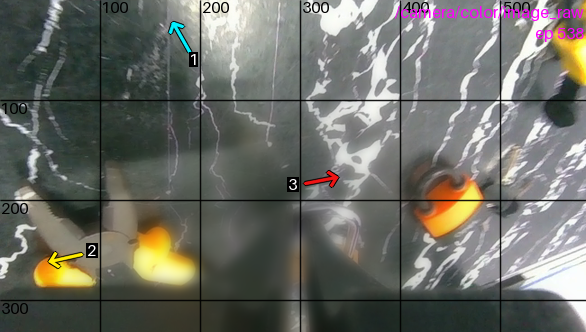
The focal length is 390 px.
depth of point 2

Roughly 156 mm.

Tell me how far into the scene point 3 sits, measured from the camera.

Roughly 209 mm.

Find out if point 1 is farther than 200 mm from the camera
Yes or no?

No.

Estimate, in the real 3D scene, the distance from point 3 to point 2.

Roughly 135 mm.

